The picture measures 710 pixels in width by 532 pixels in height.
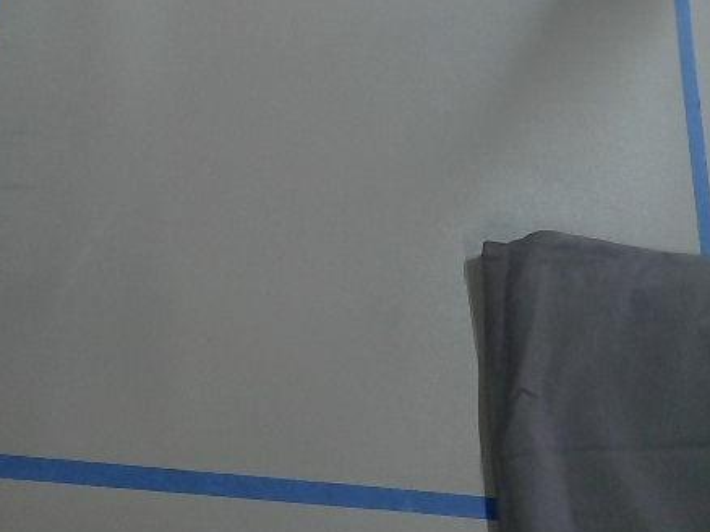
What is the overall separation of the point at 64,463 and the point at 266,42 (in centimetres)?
24.2

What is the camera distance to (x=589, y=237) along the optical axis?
0.41 metres

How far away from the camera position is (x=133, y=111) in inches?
15.25

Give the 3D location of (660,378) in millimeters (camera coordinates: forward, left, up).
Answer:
(387, -155, -57)

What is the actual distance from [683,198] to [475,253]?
131 millimetres

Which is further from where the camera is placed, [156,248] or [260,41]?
[260,41]

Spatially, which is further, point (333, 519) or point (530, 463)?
point (530, 463)

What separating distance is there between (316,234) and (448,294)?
73mm

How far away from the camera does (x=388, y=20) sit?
43.8 centimetres

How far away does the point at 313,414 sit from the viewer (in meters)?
0.35

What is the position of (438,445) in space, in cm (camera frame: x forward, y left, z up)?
(35.5, -3.9, -8.5)

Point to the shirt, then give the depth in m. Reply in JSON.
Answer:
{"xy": [665, 456], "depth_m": 0.372}

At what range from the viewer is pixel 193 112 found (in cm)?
39.3

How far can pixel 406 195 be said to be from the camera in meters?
0.40

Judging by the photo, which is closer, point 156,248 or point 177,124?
point 156,248

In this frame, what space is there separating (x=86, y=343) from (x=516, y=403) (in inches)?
8.06

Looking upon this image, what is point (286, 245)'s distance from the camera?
37.7 centimetres

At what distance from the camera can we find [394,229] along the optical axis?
1.284 feet
